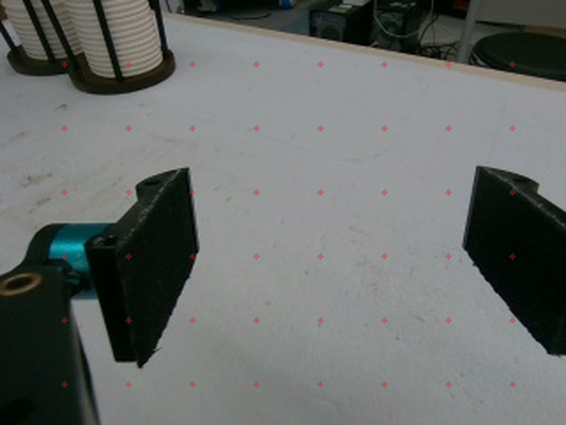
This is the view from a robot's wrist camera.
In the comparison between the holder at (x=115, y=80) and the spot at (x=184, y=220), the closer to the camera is the spot at (x=184, y=220).
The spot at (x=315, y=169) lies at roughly 27.9 cm from the camera.
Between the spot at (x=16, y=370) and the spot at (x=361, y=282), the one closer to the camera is the spot at (x=16, y=370).
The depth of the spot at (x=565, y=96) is 34.5 cm.
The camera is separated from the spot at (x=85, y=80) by 38.9 cm.
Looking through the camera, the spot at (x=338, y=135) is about 31.1 cm away.
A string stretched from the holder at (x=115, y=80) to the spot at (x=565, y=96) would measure 43.0 cm.
